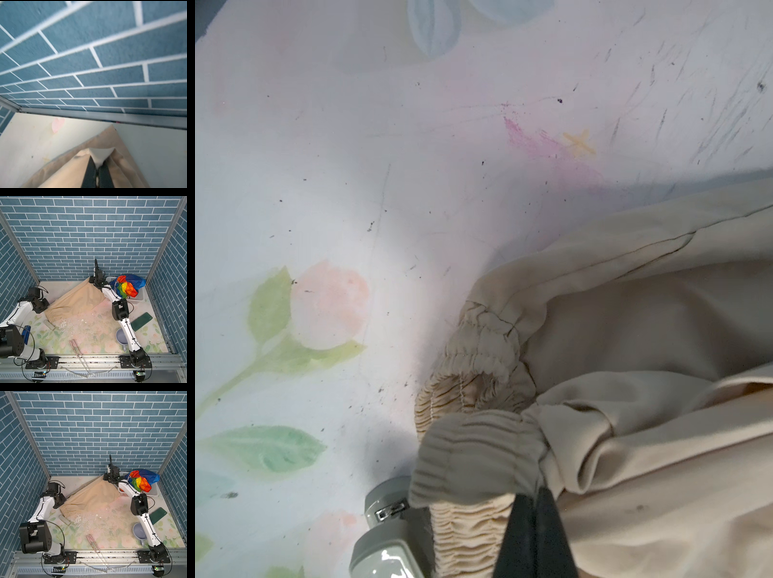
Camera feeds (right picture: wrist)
Pixel 464,175 is at a depth of 0.204 m.
From the lens, pixel 678,324 is about 0.202 m away.
distance from pixel 678,324 to pixel 386,304 is roughly 0.188 m
Pixel 291,75 and pixel 276,446 are 0.189 m apart.
